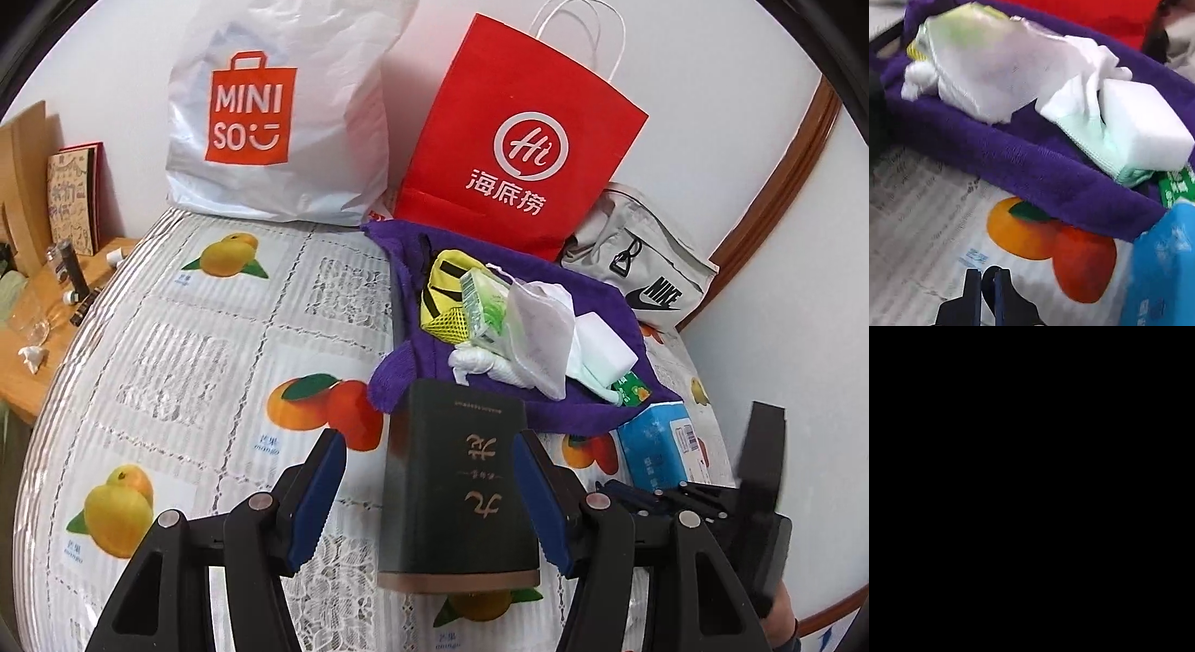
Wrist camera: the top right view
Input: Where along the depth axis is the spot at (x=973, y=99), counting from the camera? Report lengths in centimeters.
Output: 16.1 centimeters
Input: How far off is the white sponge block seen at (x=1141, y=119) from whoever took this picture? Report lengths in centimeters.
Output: 18.1 centimeters
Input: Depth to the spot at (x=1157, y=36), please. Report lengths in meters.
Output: 0.319 meters
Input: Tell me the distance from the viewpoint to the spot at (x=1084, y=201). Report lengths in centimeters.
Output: 15.6 centimeters
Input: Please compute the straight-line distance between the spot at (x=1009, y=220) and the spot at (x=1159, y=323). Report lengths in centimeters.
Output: 10.0 centimeters
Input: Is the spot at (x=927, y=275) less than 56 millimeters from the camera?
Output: nope
